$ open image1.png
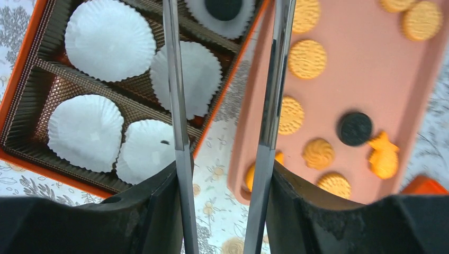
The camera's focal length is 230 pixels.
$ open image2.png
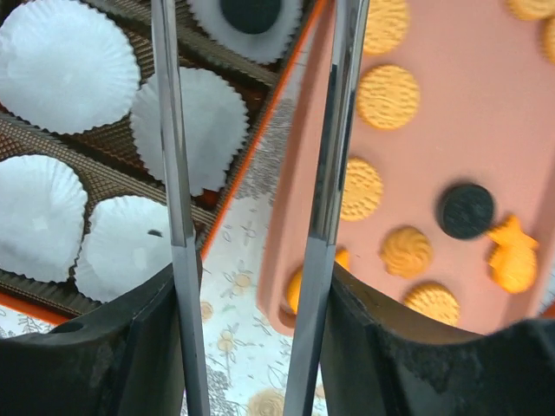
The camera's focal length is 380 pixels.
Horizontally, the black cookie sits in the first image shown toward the right.
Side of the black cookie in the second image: right.
